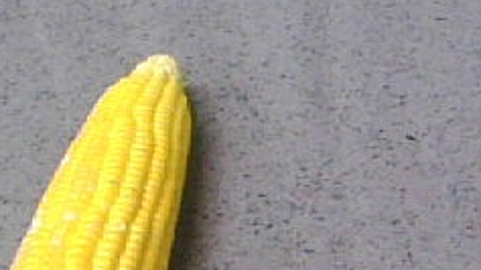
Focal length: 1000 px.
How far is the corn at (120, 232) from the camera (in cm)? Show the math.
True size ≈ 4.9 cm
Opposite edges: (38, 211), (173, 247)
Apparent size = √((173 - 38)² + (247 - 211)²) = 140 px
Distance = focal length × true size / apparent size = 1000 × 4.9 / 140 = 35.0 cm
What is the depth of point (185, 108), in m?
0.426
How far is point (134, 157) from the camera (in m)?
0.377
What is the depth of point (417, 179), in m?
0.422
